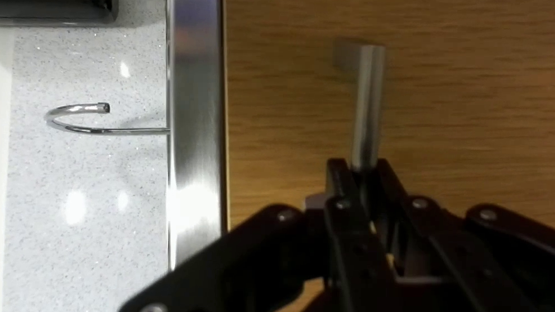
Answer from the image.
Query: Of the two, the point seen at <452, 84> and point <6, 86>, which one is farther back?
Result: point <6, 86>
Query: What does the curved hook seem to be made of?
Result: Shiny metal
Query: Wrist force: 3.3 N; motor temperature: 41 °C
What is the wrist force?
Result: The wrist force is 3.3 N.
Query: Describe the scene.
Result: A black gripper reaches in from the bottom, with a slim silvery rod between its fingers in front of a brown wood-grain surface. On the left are a shiny metal strip and a pale speckled surface with a curved metal hook over it.
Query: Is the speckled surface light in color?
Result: Yes, it's pale.
